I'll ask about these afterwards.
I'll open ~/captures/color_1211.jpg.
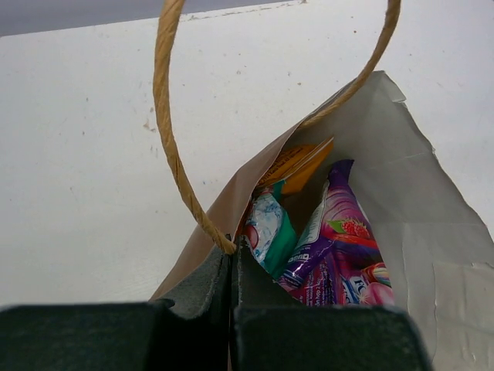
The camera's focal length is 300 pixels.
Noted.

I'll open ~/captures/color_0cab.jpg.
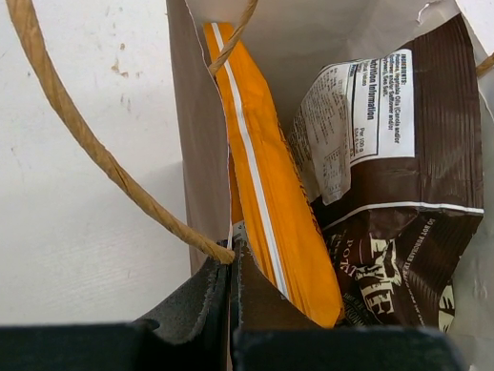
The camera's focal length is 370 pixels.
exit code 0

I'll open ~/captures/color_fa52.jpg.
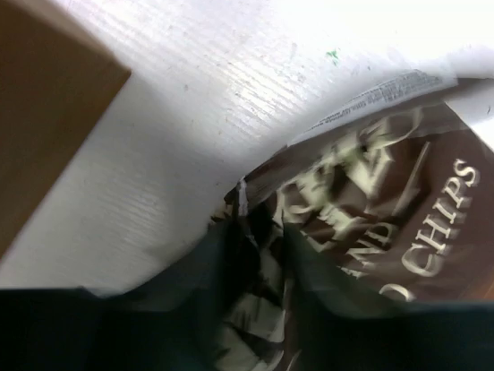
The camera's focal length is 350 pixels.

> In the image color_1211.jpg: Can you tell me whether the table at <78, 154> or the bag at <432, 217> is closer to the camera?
The bag.
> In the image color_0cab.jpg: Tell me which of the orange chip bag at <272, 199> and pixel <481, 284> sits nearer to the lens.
The orange chip bag at <272, 199>.
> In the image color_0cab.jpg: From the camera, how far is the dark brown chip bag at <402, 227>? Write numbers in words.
Sixteen centimetres.
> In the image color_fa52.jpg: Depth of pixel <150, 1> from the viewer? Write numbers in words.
Fourteen centimetres.
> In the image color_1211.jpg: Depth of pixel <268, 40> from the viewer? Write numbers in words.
Fifty-six centimetres.
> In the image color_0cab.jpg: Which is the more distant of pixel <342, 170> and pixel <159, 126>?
Pixel <159, 126>.
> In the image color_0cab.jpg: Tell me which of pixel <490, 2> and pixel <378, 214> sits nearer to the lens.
Pixel <378, 214>.
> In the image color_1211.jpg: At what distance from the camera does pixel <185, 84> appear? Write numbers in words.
Fifty centimetres.
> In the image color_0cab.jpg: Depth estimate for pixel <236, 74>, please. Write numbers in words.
Eighteen centimetres.
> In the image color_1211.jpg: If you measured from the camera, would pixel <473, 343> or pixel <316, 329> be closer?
Pixel <316, 329>.
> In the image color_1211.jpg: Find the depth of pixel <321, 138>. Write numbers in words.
Twenty-two centimetres.
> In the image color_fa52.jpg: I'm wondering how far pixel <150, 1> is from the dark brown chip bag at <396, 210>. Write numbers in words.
Fourteen centimetres.
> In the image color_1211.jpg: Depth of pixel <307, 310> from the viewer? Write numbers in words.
Three centimetres.
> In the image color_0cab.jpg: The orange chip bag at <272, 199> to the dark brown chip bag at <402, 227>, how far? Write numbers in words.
Six centimetres.
